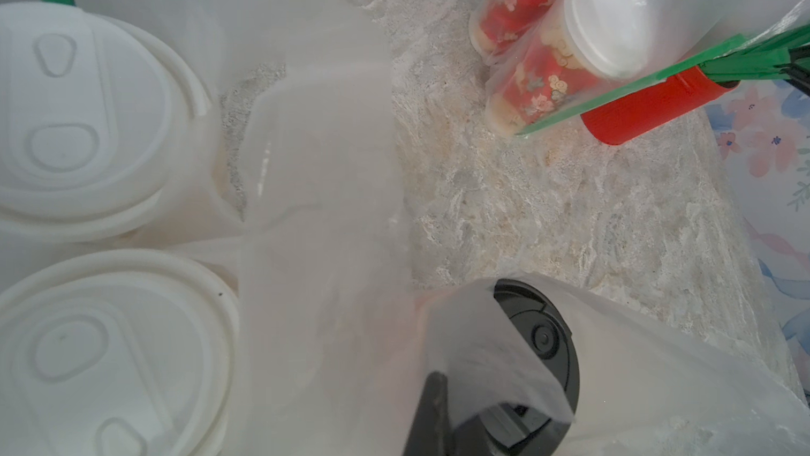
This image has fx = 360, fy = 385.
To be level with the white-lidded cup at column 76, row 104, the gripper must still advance 72mm.
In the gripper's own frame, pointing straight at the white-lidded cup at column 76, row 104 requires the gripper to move up.
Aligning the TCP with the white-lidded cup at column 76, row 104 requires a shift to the left.
